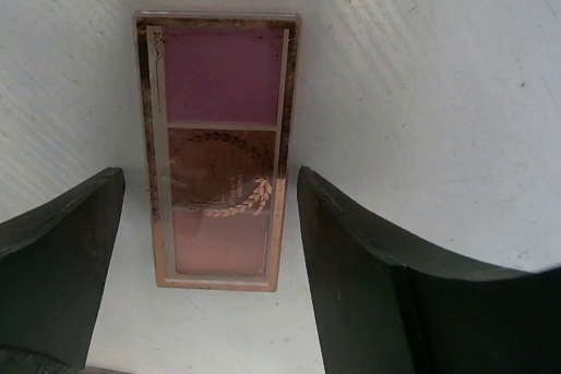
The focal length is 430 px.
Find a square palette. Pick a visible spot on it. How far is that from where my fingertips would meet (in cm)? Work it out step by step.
Where the fingertips would meet: at (209, 177), depth ≈ 14.9 cm
Square palette: at (216, 71), depth ≈ 12.8 cm
Forward = object depth − fingertip depth = 12.8 − 14.9 = -2.1 cm
Right of the fingertips ≈ 0.3 cm
Down from the fingertips ≈ -3.4 cm
Distance = √(forward² + right² + down²) = √((-2.1)² + 0.3² + (-3.4)²) = 4.0 cm
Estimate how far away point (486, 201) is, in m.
0.15
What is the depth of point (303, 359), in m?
0.20
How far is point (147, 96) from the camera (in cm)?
13.4
